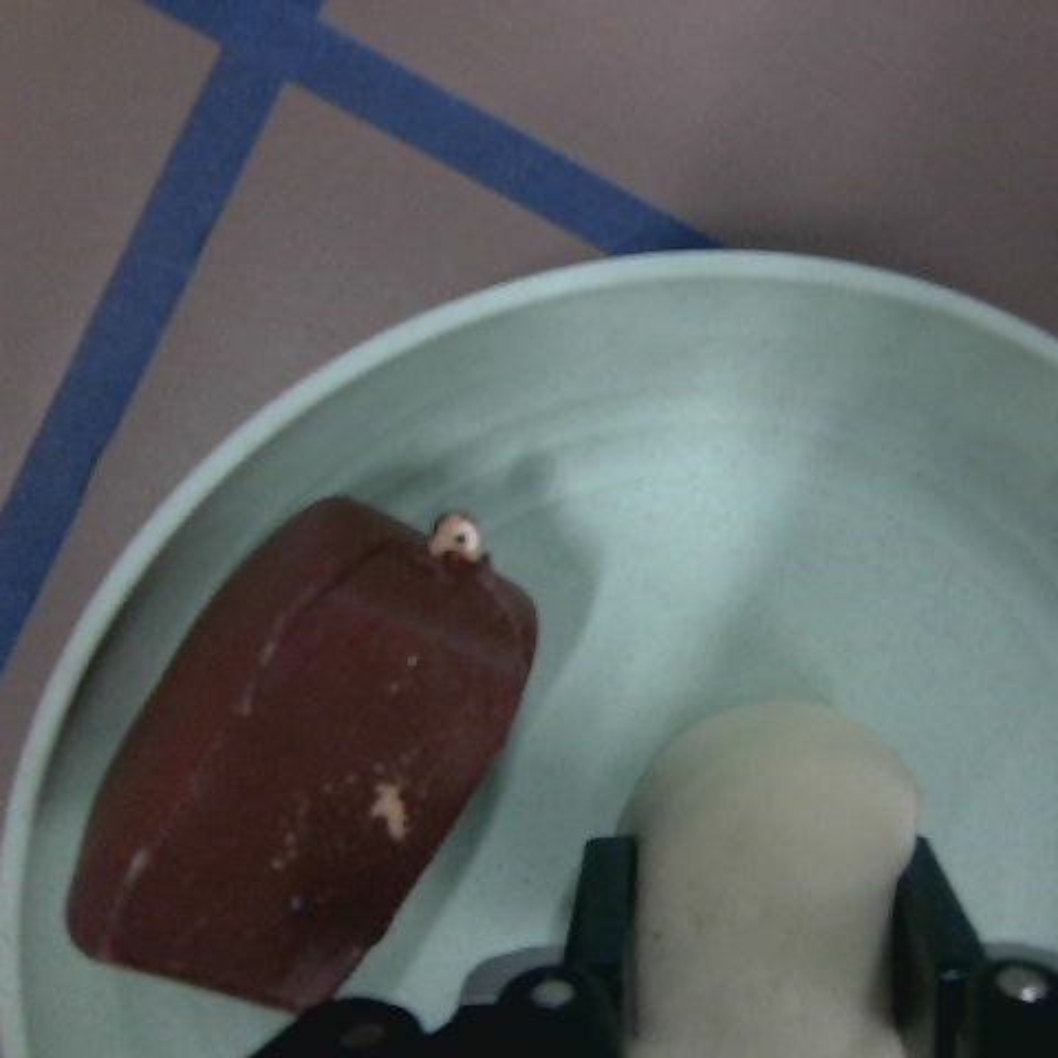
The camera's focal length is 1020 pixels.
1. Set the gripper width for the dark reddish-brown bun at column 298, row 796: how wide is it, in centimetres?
Roughly 4.0 cm.
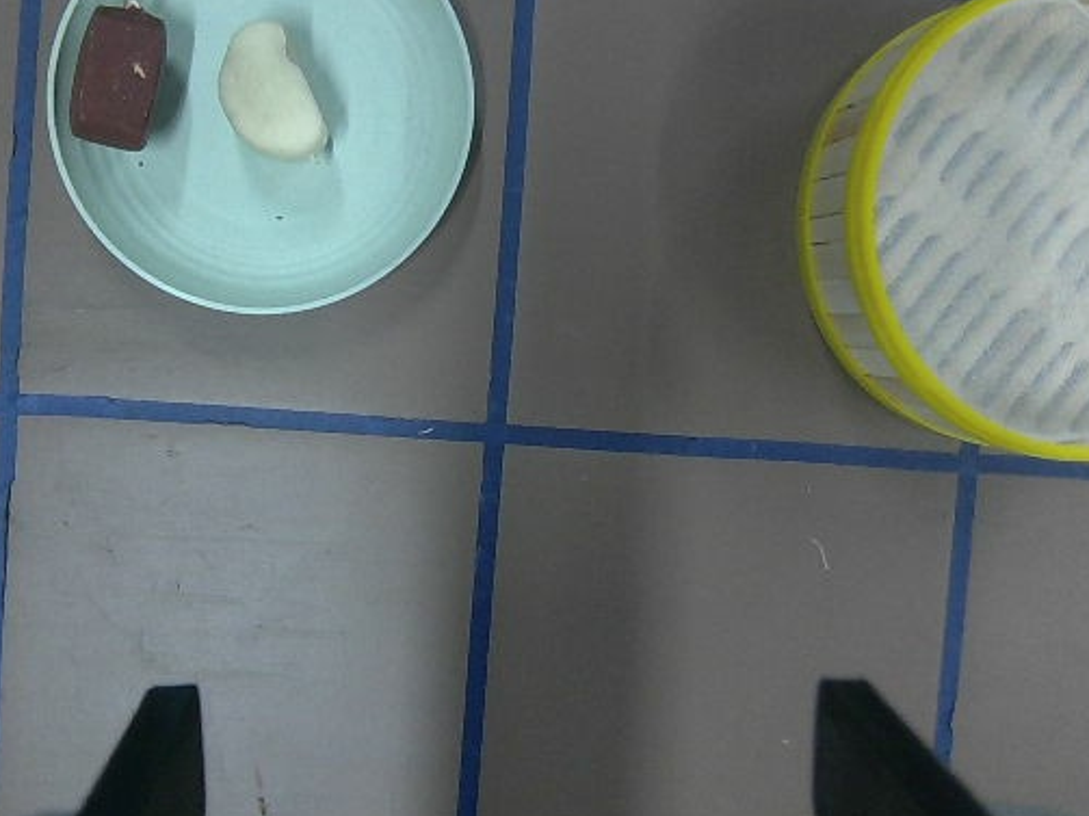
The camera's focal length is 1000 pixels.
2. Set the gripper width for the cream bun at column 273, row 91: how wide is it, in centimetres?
Roughly 4.0 cm.
